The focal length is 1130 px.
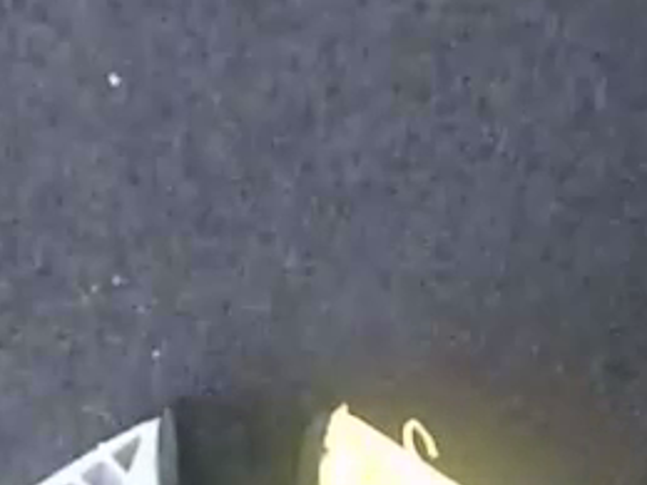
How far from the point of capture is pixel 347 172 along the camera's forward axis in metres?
0.139

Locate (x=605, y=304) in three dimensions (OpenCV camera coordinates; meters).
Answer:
(0.035, 0.008, 0.140)

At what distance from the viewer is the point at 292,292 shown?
0.458 ft

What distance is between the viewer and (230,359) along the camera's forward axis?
0.458 ft

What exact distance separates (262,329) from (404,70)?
0.118ft

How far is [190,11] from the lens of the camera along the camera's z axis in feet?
0.454

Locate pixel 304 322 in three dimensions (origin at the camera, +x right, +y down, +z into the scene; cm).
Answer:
(-0.2, 1.0, 14.0)

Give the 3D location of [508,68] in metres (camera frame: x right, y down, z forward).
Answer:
(0.022, -0.021, 0.139)

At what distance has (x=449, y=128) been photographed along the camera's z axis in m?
0.139

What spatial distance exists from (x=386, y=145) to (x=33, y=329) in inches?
1.94

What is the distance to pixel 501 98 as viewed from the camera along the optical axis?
13.9 cm

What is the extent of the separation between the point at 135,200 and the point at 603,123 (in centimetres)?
5.8

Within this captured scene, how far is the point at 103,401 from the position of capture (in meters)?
0.139

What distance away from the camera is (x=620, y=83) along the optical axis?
0.456 ft

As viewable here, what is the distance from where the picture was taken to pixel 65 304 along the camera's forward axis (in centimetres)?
13.9

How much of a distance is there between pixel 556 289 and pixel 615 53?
29 mm

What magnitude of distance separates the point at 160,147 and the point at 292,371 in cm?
3.2

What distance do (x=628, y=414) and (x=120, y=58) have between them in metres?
0.076
